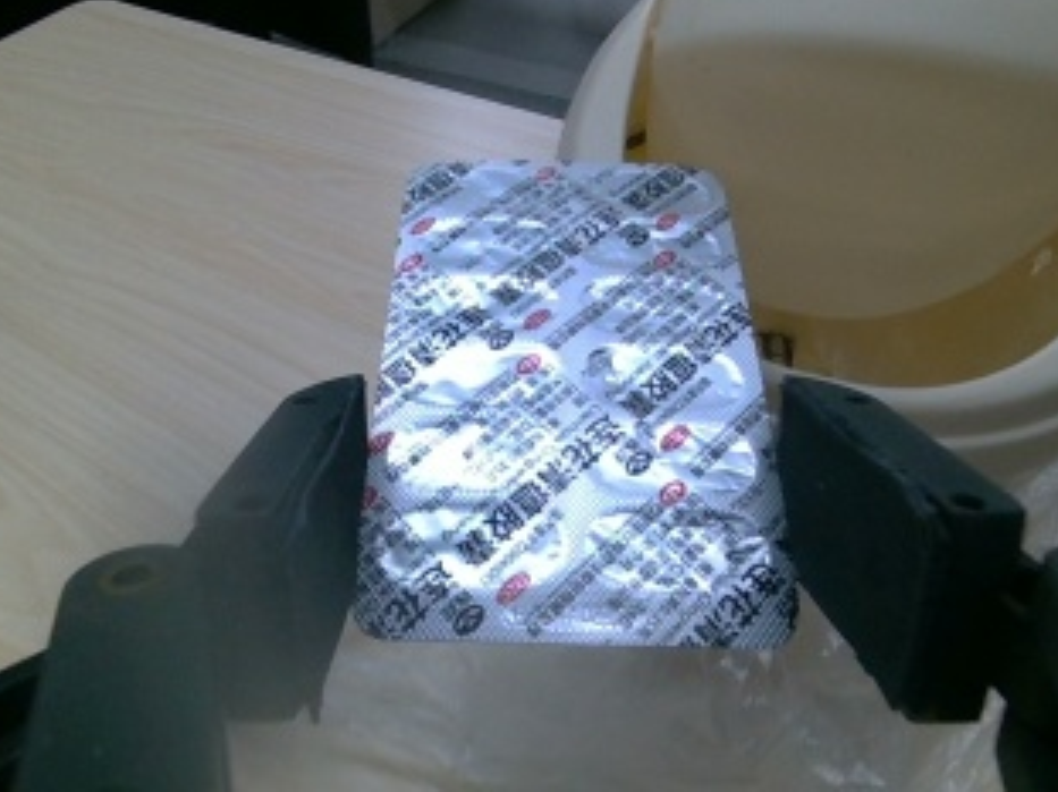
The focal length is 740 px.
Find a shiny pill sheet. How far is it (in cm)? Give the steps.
Position in the image: (569, 399)
Opposite edges: (376, 398), (768, 407)
Apparent size = √((768 - 376)² + (407 - 398)²) = 392 px
True size ≈ 5.0 cm
Distance from the camera = focal length × true size / apparent size = 740 × 5.0 / 392 = 9.4 cm
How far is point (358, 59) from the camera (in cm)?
158.3
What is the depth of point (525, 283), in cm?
10.2
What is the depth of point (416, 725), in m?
0.235
